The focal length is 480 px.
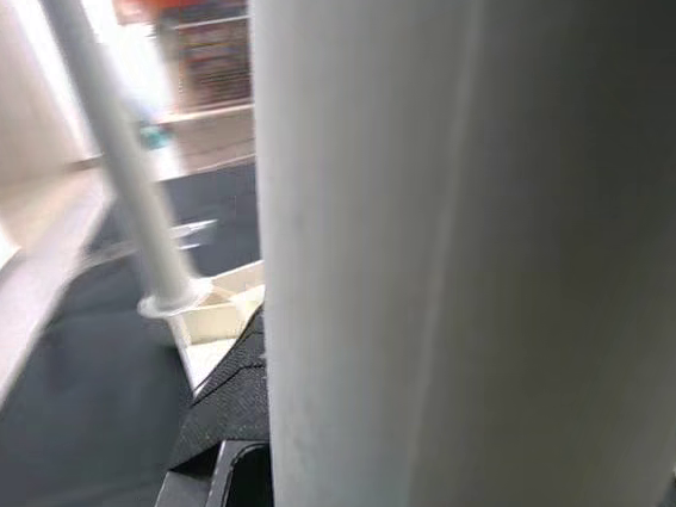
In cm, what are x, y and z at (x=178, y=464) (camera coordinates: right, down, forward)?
(-2.1, 2.7, 6.3)

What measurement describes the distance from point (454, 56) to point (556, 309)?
0.081 ft

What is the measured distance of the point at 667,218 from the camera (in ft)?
0.140

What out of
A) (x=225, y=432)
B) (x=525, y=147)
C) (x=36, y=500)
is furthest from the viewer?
(x=36, y=500)

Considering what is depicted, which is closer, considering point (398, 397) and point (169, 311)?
point (398, 397)

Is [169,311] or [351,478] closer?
[351,478]

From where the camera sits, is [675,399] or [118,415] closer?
[675,399]

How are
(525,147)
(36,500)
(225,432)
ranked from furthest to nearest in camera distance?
(36,500) → (225,432) → (525,147)

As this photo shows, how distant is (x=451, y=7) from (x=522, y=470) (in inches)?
1.86

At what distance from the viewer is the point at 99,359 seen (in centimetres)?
36.7

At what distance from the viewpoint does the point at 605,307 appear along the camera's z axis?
0.149 feet

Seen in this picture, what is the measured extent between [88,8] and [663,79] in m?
0.353

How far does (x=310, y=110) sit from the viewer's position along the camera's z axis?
1.77 inches

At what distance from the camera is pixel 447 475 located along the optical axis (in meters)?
0.054

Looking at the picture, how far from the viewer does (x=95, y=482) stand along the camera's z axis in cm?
28.1

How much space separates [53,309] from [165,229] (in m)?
0.150

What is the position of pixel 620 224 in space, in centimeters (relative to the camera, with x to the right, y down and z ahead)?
(2.5, -0.3, 4.3)

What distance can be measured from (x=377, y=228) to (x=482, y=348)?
16 mm

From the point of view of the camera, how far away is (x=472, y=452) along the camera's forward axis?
5.2 cm

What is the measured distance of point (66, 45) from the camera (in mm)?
294

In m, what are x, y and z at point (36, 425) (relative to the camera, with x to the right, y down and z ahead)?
(-0.203, 0.116, 0.324)

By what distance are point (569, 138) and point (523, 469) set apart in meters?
0.036

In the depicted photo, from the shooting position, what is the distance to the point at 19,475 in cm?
29.4
